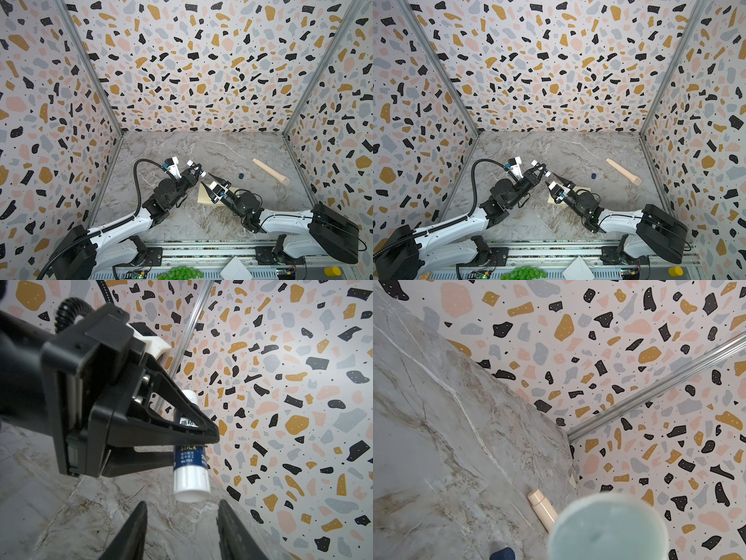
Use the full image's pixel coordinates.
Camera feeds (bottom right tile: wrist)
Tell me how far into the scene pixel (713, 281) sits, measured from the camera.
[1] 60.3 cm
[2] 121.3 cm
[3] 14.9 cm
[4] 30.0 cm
1
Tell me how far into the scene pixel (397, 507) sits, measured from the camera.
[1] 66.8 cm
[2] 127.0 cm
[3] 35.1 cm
3
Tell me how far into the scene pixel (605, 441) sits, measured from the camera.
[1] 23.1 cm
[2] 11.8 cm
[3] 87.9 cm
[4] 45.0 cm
3
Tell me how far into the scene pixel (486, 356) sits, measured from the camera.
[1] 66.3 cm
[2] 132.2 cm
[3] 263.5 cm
1
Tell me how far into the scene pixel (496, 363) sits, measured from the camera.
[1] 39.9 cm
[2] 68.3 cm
2
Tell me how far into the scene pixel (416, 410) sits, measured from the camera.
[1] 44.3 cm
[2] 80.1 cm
1
